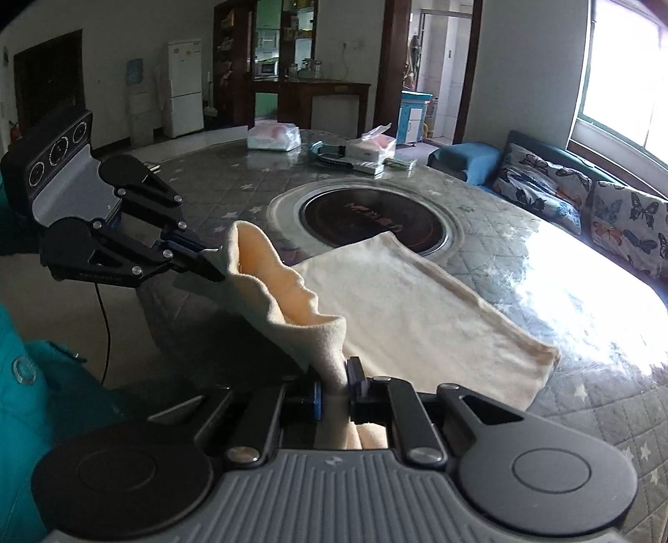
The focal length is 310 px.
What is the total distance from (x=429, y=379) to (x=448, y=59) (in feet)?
15.23

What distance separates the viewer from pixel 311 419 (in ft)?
0.31

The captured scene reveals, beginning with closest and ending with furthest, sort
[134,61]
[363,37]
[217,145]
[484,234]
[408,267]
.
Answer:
[408,267]
[484,234]
[217,145]
[363,37]
[134,61]

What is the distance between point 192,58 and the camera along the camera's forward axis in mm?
2864

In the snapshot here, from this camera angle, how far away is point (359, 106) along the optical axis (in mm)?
2388

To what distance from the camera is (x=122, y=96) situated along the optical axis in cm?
288.4

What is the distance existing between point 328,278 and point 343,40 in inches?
112.94

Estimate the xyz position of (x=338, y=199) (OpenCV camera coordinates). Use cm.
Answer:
(0.7, -16.0, 52.4)

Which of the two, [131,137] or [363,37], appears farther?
[131,137]

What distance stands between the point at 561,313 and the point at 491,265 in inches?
4.74

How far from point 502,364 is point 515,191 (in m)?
1.58

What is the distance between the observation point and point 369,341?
27.7 centimetres

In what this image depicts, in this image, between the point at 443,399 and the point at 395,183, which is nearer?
the point at 443,399

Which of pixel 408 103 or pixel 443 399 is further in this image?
pixel 408 103

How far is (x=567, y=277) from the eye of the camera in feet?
1.29

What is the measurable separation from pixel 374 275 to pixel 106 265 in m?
0.27

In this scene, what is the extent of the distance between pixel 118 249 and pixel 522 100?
228.0 centimetres

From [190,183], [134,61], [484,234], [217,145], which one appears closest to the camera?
[484,234]

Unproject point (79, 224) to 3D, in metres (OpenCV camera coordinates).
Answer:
(-0.187, -0.048, 0.166)

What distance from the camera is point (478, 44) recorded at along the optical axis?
57.40 inches

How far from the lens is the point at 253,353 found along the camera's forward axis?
0.26 metres

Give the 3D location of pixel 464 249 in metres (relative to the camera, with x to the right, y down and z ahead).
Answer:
(0.189, -0.060, 0.418)

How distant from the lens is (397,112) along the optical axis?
7.881 ft
